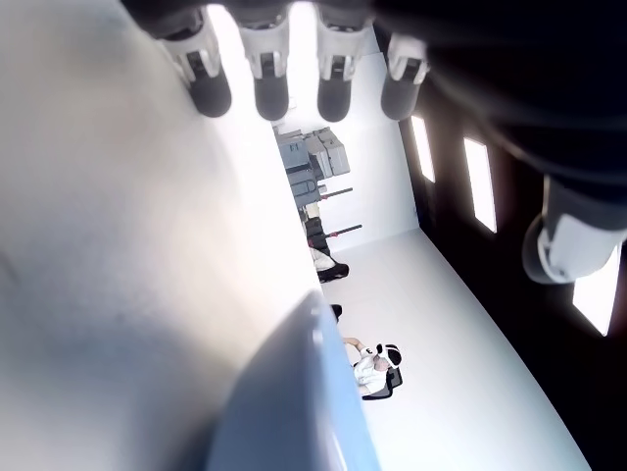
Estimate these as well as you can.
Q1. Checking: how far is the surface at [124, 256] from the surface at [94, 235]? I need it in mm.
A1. 11

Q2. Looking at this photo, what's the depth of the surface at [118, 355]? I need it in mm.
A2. 65

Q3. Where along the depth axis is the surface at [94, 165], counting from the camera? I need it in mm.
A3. 71

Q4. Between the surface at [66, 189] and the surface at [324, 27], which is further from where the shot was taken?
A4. surface at [324, 27]

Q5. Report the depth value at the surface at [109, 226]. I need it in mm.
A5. 73

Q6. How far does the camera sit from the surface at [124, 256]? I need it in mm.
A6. 77

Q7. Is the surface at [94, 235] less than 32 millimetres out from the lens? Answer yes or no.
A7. no

